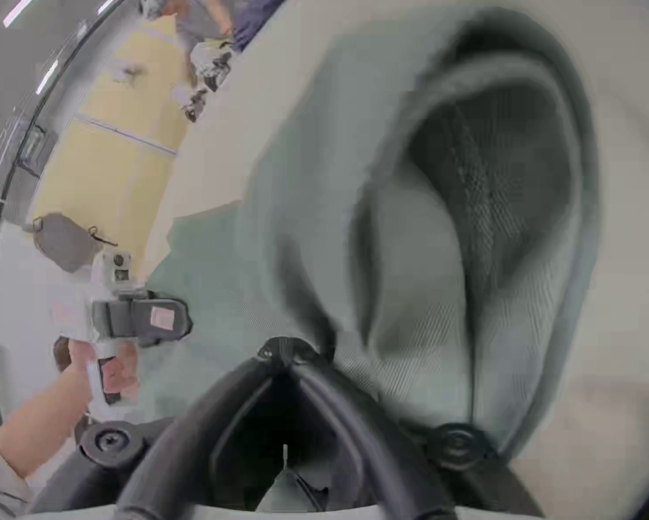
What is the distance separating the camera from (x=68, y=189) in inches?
40.38

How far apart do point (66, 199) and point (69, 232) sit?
302 mm

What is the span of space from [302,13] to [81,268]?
180.2 centimetres

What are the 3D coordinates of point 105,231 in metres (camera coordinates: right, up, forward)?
(-1.476, 0.155, 1.251)

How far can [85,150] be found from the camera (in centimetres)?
106.6

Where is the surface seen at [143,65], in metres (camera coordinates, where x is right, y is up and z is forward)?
(-1.379, 1.516, 1.192)

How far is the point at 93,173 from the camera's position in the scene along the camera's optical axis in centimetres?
114.1

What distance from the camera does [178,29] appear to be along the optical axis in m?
0.817

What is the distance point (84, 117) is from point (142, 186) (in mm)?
743

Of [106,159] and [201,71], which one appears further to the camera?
[106,159]

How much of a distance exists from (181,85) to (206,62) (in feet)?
1.034

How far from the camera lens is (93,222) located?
118.4 cm

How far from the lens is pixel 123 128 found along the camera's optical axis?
4.032 ft

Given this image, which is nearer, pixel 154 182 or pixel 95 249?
pixel 95 249

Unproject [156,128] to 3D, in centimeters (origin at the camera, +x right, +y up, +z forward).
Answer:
(-122.5, 96.6, 139.5)

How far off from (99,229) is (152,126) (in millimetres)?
864

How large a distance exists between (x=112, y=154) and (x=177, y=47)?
111.4 centimetres

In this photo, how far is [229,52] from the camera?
0.778 meters

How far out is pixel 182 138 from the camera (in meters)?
1.537

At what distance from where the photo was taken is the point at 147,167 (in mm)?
1404
